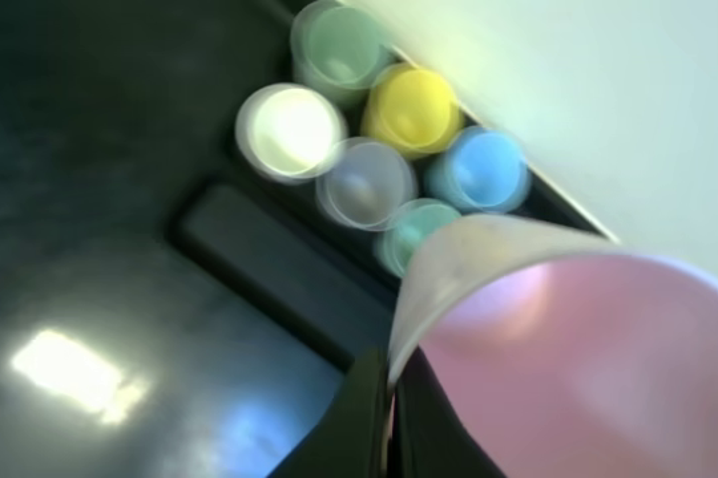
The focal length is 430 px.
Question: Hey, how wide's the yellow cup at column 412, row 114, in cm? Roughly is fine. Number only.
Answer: 8

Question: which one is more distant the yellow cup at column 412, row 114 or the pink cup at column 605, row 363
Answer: yellow cup

